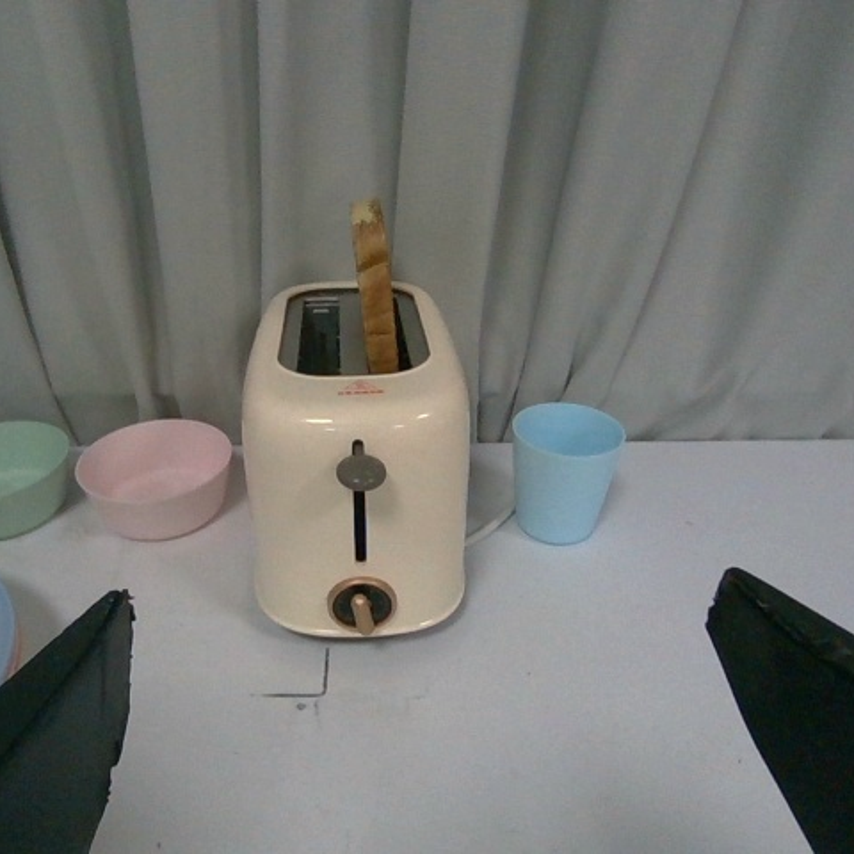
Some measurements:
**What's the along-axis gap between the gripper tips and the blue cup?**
Approx. 317 millimetres.

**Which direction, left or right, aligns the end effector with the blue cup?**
Easy: right.

